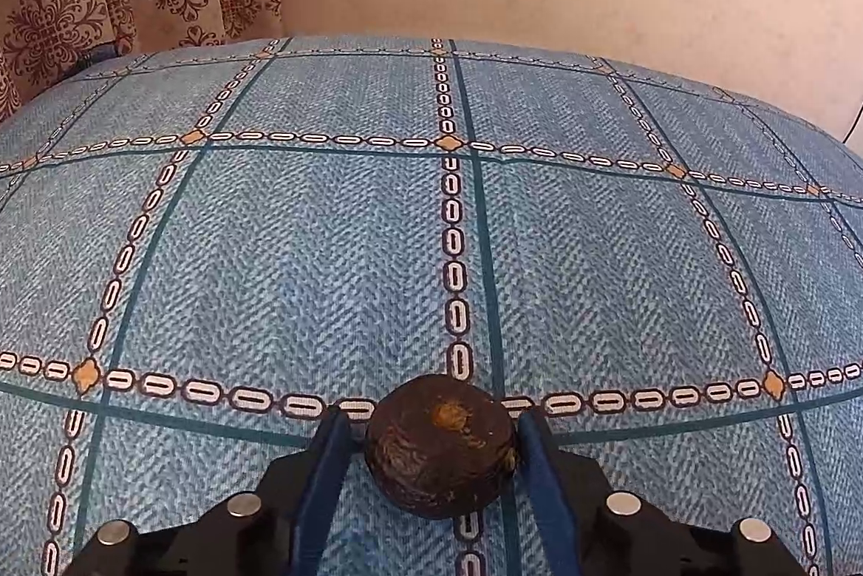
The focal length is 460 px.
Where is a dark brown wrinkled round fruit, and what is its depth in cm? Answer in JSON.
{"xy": [441, 452], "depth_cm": 10.2}
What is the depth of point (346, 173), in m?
0.18
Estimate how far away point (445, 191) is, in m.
0.18
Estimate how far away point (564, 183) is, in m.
0.19
